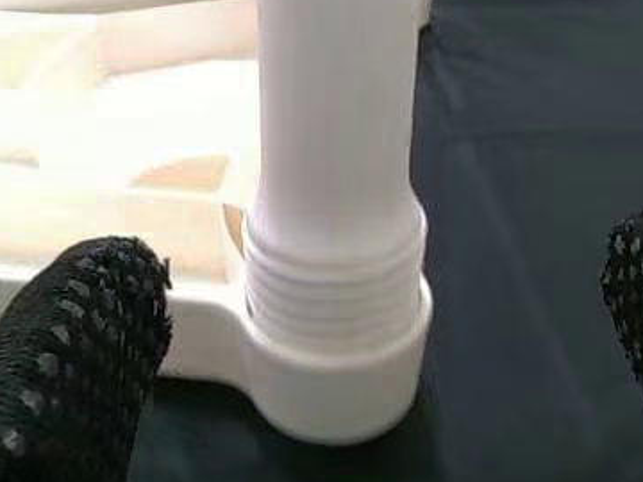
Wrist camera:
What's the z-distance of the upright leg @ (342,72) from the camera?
14.2 cm
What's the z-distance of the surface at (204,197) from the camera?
21.0 cm
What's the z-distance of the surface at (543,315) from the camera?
23.4 cm
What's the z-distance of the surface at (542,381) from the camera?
21.2 cm
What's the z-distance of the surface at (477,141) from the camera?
33.1 cm
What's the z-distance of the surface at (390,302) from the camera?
17.6 cm
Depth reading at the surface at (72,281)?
8.1 cm
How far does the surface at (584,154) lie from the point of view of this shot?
32.1 cm
